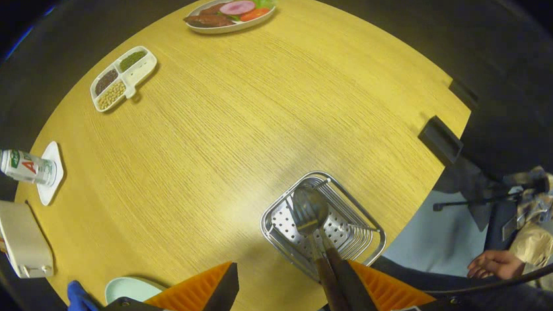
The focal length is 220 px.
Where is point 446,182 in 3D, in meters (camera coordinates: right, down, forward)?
(0.985, 0.143, 0.971)

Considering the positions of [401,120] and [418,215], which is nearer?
[401,120]

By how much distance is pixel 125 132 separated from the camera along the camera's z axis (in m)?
0.301

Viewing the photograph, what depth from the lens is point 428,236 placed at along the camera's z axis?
2.882 feet

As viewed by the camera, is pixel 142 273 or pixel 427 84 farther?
pixel 427 84

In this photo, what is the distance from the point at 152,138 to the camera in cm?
29.1

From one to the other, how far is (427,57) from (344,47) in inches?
7.26

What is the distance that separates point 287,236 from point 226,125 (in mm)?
181

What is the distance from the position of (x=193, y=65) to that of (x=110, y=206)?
301 mm

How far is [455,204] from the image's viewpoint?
2.967 feet

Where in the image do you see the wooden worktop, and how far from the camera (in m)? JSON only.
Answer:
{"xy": [232, 135], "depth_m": 0.281}

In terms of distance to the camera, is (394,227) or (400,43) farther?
(400,43)

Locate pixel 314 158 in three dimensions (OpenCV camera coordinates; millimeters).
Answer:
(46, 3, 262)

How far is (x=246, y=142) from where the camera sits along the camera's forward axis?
0.903 feet

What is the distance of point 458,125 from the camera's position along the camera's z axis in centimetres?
26.6

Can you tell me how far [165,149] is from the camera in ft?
0.928

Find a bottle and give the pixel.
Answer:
(24,167)

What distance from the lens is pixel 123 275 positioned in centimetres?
22.2

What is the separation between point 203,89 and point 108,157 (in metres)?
0.207
